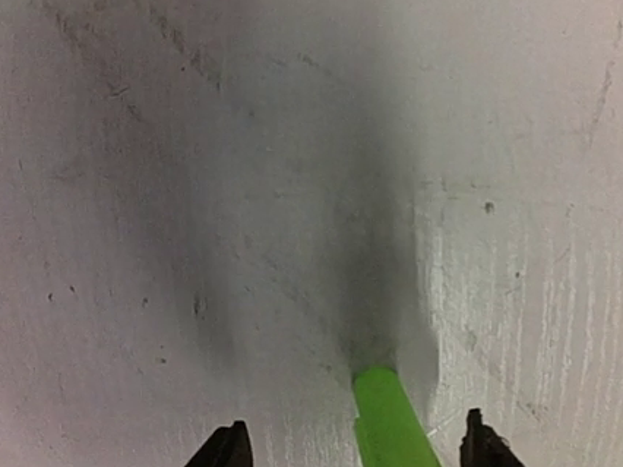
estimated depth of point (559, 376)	5 inches
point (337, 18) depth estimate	4 inches
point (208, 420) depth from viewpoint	5 inches
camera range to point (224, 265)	4 inches
